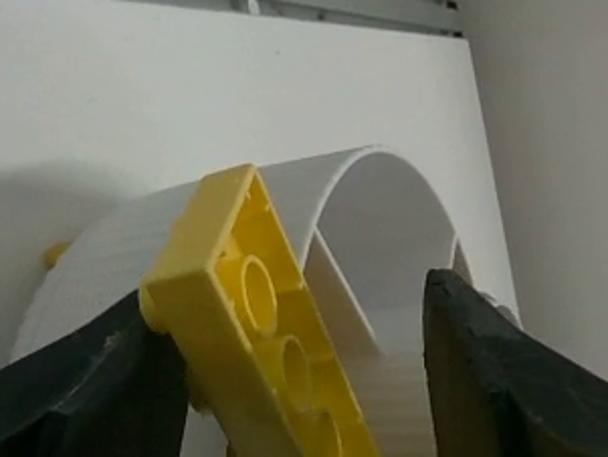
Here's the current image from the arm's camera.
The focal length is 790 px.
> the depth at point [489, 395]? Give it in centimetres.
Close to 8.5 centimetres.
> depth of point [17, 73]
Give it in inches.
Maybe 8.9 inches.
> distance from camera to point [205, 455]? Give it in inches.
Maybe 5.8 inches.
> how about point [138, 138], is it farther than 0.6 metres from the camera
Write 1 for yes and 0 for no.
0
